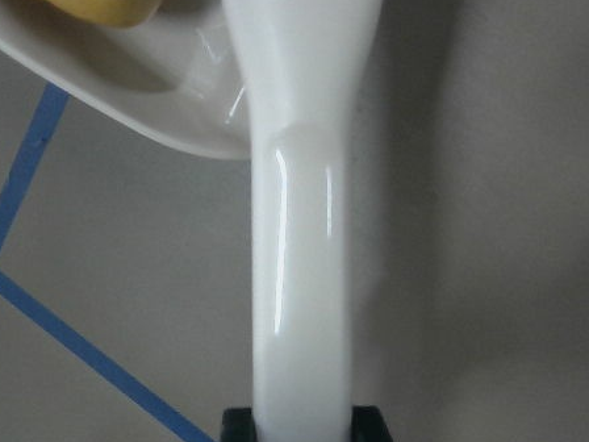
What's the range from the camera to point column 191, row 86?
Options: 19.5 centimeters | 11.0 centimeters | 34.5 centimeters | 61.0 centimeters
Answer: 19.5 centimeters
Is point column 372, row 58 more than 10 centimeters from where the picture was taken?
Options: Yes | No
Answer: Yes
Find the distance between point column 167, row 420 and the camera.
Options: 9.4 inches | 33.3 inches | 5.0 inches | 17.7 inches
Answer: 9.4 inches
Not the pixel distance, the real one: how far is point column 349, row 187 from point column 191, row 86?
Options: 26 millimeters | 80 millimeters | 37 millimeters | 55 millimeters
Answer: 80 millimeters
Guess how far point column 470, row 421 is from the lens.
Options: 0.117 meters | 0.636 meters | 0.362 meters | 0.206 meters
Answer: 0.206 meters
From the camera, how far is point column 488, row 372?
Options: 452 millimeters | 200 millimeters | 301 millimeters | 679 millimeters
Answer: 200 millimeters
